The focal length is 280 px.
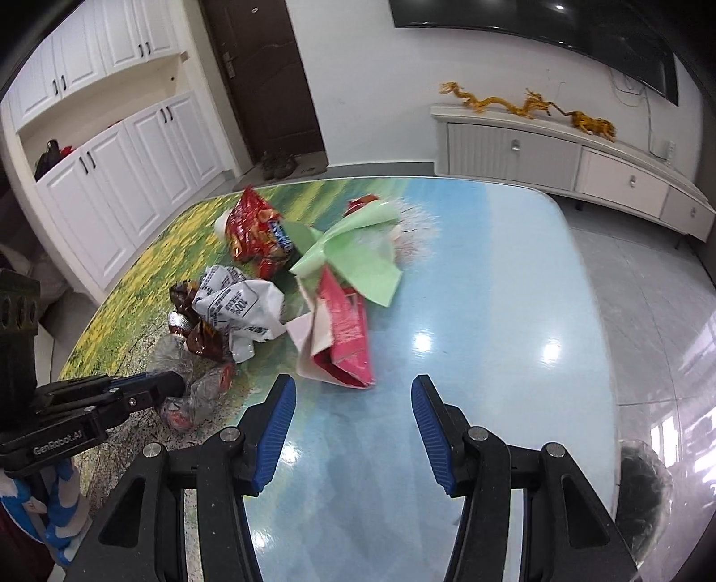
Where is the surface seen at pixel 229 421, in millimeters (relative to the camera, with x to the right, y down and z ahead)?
(-76, 67, 147)

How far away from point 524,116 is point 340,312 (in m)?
1.261

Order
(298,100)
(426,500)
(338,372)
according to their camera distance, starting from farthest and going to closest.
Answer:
1. (298,100)
2. (338,372)
3. (426,500)

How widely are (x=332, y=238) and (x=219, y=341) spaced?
3.91 inches

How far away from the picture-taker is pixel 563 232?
196 mm

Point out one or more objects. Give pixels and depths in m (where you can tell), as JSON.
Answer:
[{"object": "clear wrapper", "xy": [202, 394]}, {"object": "low white TV cabinet", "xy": [560, 161], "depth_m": 0.752}, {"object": "pink packet", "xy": [345, 331], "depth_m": 0.141}, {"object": "dark door", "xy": [264, 76]}, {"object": "clear liner", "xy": [645, 493]}]

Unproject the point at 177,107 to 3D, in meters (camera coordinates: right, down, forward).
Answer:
(-1.304, -1.518, 1.294)

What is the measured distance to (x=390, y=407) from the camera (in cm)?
13.8

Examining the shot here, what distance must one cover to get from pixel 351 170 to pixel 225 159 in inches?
49.74

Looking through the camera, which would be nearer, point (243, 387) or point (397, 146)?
point (243, 387)

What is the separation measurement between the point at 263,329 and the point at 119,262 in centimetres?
179.0

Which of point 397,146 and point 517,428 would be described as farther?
point 397,146

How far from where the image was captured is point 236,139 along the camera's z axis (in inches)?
71.67

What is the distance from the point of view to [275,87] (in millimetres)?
1502

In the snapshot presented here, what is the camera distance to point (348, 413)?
5.51 inches

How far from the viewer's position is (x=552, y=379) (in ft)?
0.407

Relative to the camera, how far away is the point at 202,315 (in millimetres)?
150

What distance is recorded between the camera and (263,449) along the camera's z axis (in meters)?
0.074
